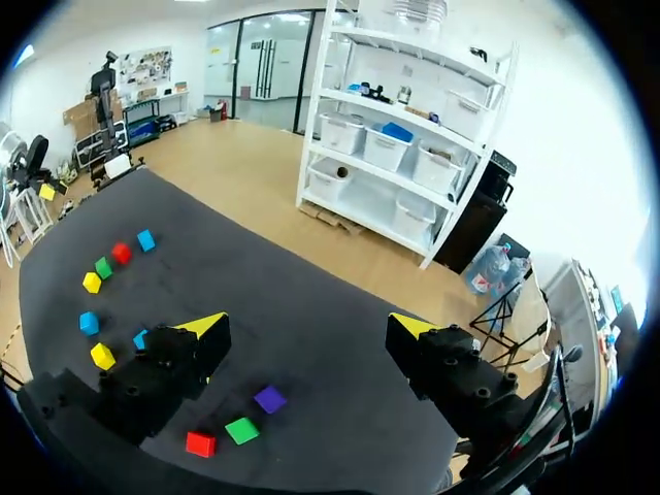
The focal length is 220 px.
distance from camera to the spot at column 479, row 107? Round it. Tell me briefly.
72 cm or so.
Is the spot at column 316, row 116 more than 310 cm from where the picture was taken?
no
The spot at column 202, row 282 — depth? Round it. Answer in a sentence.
The camera is 36 cm from the spot at column 202, row 282.
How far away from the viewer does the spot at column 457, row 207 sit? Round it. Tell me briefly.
Close to 113 cm.
